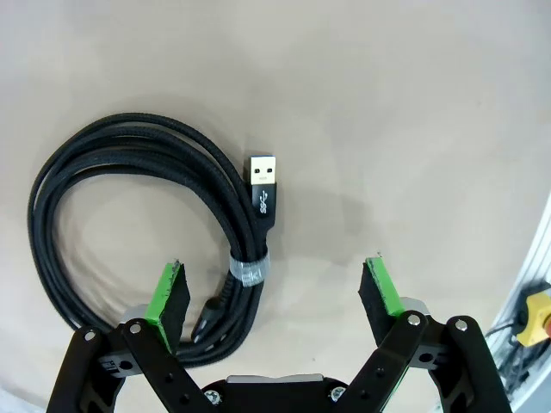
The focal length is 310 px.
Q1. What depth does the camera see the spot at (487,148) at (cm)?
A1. About 13.7 cm

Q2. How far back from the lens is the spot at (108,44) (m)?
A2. About 0.115 m

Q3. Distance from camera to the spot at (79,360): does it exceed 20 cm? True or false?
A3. False

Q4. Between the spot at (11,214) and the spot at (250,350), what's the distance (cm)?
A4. About 18.2 cm

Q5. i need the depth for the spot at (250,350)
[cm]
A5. About 19.0 cm

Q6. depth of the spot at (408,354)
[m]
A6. About 0.082 m

